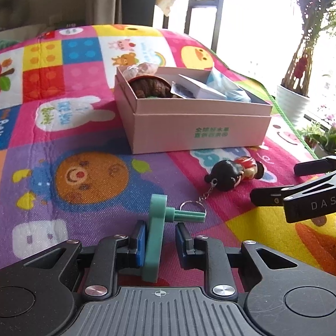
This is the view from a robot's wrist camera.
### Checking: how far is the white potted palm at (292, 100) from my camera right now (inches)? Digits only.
53.0

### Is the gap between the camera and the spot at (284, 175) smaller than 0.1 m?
Nope

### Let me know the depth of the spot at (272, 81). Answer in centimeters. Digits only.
206.2

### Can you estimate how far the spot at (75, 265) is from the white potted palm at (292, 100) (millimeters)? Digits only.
1679

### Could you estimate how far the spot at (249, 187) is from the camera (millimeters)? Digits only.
229

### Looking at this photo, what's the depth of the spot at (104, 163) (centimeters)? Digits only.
23.2

